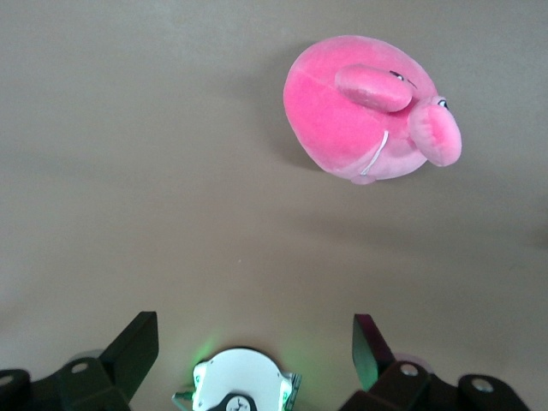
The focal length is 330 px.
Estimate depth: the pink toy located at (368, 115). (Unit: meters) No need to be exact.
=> It's 0.30 meters away.
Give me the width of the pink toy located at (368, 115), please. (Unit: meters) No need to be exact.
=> About 0.16 meters.
